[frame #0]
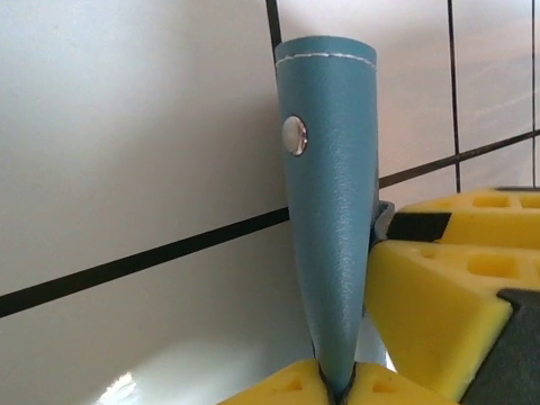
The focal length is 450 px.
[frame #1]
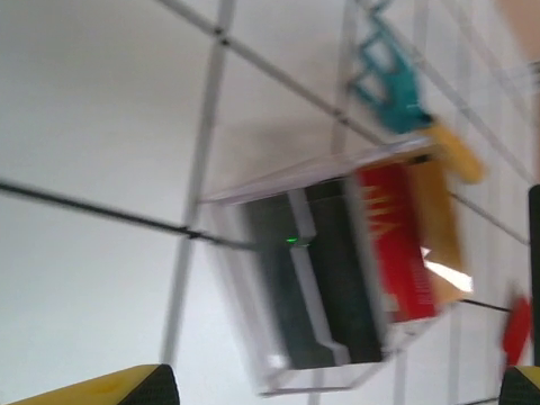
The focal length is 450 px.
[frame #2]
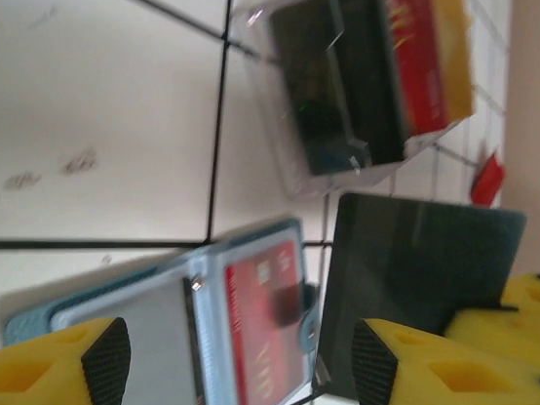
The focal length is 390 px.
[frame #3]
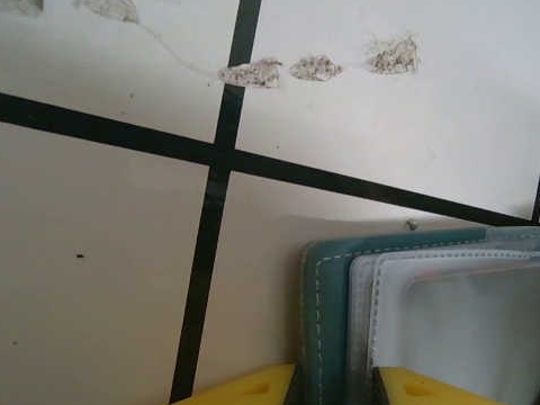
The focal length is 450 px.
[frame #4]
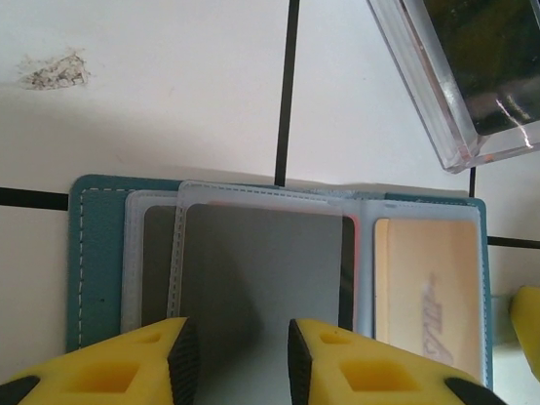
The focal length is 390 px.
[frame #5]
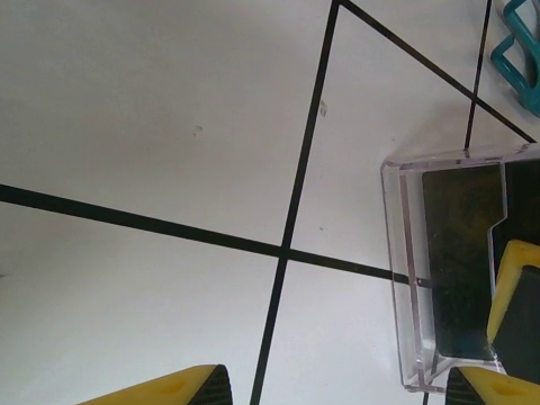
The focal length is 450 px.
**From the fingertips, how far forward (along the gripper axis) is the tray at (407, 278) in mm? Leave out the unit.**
103

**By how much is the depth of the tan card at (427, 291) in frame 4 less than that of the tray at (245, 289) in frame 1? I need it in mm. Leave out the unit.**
91

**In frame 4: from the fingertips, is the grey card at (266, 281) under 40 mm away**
Yes

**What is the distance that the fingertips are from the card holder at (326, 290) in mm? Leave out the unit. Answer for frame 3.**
22

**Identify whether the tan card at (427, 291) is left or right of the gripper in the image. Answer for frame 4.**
right

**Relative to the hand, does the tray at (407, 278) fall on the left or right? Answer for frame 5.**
right

